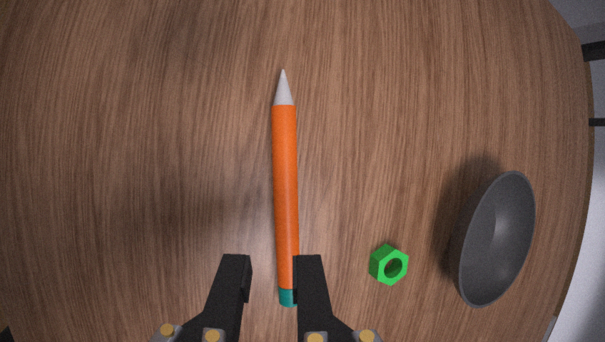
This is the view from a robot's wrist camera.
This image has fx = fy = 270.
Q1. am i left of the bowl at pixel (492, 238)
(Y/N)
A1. Y.

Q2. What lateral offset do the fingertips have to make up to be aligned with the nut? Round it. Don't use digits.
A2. Right: three inches.

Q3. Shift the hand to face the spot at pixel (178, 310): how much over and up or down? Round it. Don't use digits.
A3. Left: three inches / down: three inches.

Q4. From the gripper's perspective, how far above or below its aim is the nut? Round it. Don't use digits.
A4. Down: three inches.

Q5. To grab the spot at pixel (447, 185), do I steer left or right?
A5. Right.

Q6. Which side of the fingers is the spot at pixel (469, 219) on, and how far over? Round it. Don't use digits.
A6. Right: five inches.

